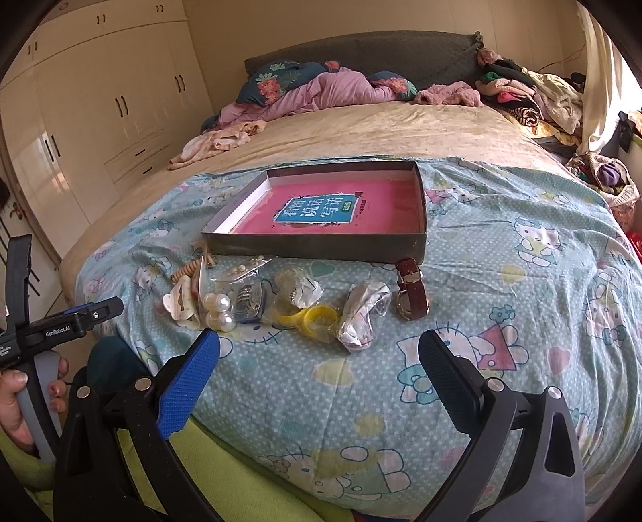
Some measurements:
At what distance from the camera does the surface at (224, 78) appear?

About 208.4 centimetres from the camera.

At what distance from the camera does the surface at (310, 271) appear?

About 28.8 centimetres from the camera.

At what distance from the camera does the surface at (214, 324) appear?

About 25.2 centimetres from the camera.

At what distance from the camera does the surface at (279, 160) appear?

About 63.5 centimetres from the camera.

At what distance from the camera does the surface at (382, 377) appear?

About 18.5 centimetres from the camera.

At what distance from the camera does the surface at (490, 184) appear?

About 36.5 centimetres from the camera.

